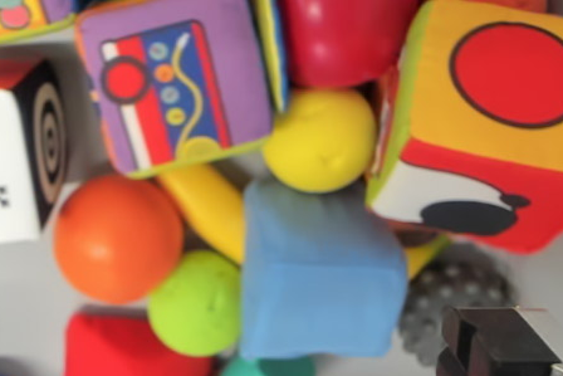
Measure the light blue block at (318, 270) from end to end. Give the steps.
True span ≈ 8.1 cm
Opposite edges: (243, 268), (406, 273)
Span in the image = √((406 − 243)² + (273 − 268)²) = 163 px
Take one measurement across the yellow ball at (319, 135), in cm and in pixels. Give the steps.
True span ≈ 5.3 cm
Opposite edges: (319, 89), (319, 191)
Span in the image = 191 − 89 = 102 px
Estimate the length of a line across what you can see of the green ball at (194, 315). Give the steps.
True span ≈ 5.8 cm
Opposite edges: (194, 252), (194, 356)
Span in the image = 356 − 252 = 104 px
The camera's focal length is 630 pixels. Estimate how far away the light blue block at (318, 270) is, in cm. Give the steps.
Distance = focal length × true span / span in the image = 630 × 8.1 / 163 = 31.3 cm
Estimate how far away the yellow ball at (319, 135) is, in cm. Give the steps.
Distance = focal length × true span / span in the image = 630 × 5.3 / 102 = 32.7 cm
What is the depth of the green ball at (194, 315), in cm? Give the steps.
Distance = focal length × true span / span in the image = 630 × 5.8 / 104 = 35.1 cm
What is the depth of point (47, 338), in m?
0.42
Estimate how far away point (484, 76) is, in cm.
25.7
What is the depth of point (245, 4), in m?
0.28
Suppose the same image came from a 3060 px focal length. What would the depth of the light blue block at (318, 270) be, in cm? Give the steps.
Distance = focal length × true span / span in the image = 3060 × 8.1 / 163 = 152.1 cm
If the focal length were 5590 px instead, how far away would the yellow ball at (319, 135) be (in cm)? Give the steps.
Distance = focal length × true span / span in the image = 5590 × 5.3 / 102 = 290.5 cm
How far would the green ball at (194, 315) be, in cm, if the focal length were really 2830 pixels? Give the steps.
Distance = focal length × true span / span in the image = 2830 × 5.8 / 104 = 157.8 cm
